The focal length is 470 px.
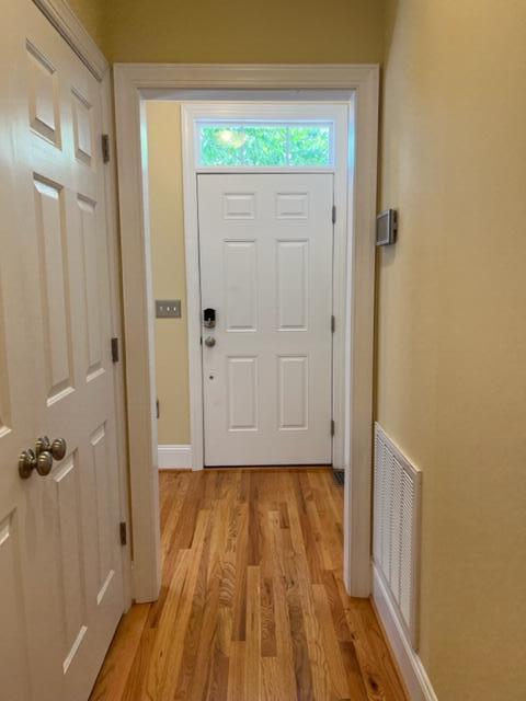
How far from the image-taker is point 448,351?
117 cm

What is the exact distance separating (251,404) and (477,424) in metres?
2.32

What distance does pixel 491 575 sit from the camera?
3.20 feet

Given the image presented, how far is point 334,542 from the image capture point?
2.39 meters

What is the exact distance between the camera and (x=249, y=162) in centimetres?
310

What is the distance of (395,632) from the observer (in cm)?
163

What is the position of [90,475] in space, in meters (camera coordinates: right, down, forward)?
(-0.56, 0.41, 1.52)

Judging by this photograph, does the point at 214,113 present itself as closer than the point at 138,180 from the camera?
No

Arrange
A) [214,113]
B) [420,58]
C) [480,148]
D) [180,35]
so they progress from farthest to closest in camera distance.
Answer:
[214,113] → [180,35] → [420,58] → [480,148]

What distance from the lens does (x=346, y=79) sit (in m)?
1.75

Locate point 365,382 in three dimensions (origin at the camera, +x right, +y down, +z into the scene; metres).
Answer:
(0.41, 0.13, 1.88)

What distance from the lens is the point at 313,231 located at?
3.12 m

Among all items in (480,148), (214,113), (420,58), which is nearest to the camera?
(480,148)

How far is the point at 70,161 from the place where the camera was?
1.36 meters

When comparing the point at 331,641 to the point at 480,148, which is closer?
the point at 480,148

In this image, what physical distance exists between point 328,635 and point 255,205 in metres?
2.45

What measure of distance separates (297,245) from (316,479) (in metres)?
1.57

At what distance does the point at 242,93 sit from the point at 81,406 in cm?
129

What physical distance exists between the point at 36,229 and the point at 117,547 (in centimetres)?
125

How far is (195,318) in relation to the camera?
10.4 feet

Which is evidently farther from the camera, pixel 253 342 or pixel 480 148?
pixel 253 342

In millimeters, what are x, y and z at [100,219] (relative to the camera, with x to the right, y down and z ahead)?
(-568, -457, 1637)

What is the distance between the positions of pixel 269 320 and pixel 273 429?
0.77 meters
